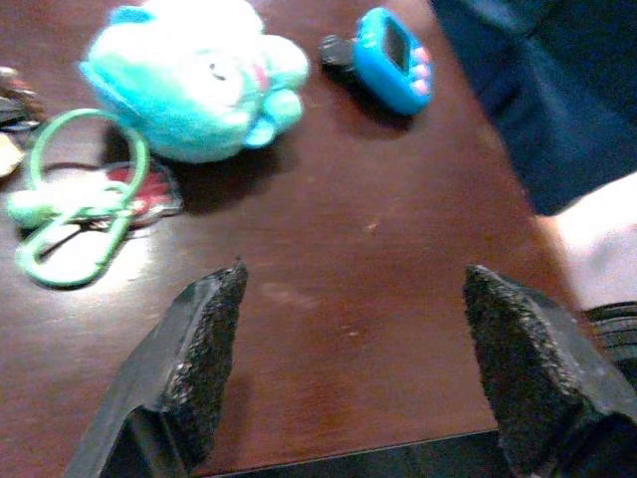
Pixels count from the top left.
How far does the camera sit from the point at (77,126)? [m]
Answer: 0.19 m
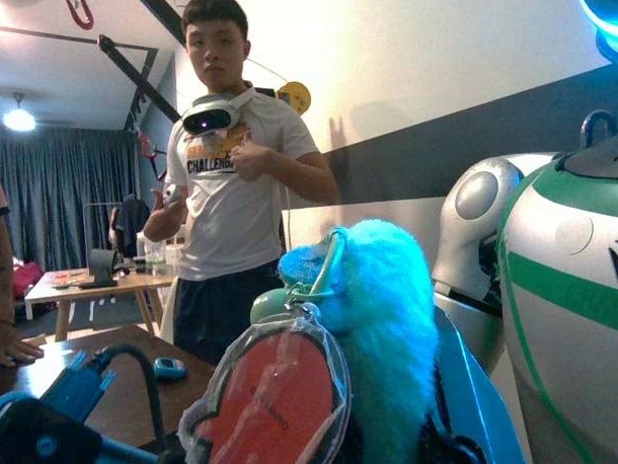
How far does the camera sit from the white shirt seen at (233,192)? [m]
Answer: 1.06 m
